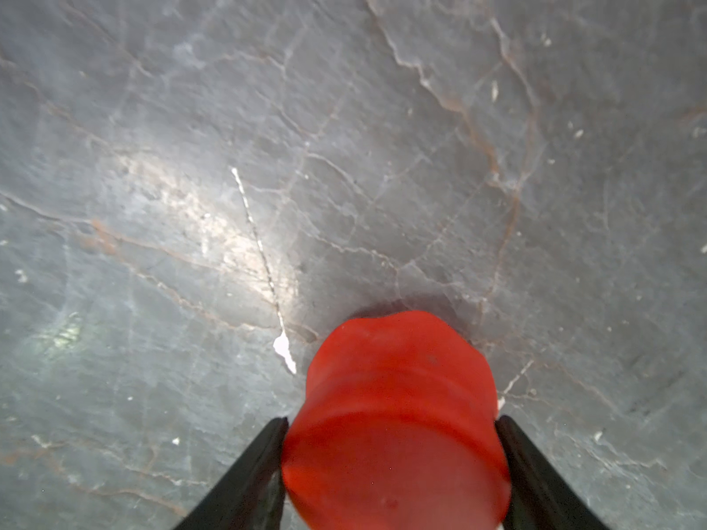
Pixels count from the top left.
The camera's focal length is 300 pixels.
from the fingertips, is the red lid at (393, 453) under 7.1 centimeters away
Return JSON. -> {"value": true}
